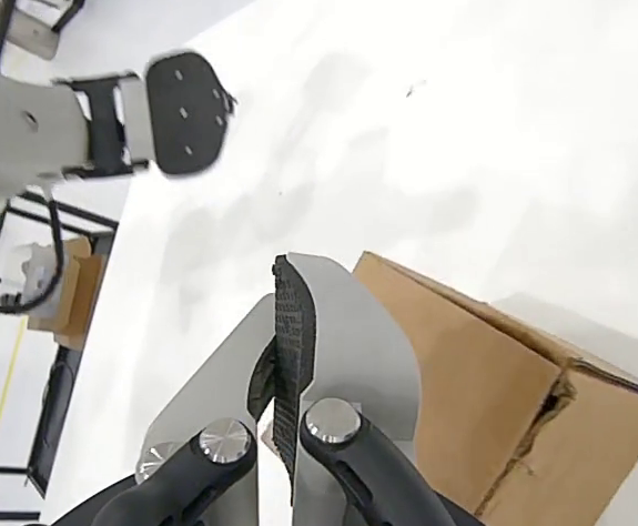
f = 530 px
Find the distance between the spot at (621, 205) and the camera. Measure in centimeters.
around 20.8 centimeters
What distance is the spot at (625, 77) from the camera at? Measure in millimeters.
around 221 millimeters
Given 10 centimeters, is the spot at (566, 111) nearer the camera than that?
nope
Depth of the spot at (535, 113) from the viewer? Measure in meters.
around 0.247 meters
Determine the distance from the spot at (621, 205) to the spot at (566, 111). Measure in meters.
around 0.053 meters
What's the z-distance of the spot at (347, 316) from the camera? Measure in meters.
around 0.105 meters
